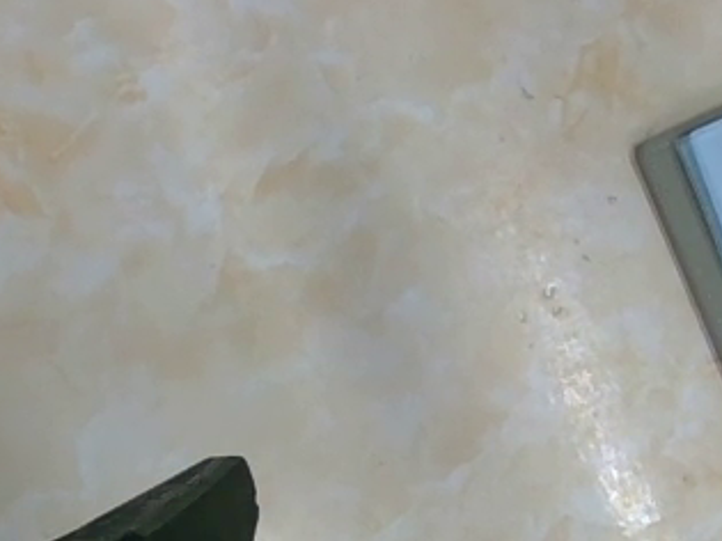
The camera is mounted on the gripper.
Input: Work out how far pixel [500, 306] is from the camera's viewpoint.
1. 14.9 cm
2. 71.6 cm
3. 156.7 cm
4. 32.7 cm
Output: 4. 32.7 cm
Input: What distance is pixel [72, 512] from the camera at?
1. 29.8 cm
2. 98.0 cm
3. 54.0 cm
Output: 1. 29.8 cm
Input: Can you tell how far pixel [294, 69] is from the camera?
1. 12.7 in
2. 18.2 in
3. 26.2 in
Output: 1. 12.7 in
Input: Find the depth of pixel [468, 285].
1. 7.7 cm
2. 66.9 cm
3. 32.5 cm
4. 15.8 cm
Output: 3. 32.5 cm
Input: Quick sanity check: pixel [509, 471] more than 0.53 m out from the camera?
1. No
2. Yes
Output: 1. No
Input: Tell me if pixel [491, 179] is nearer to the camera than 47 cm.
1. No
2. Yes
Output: 2. Yes
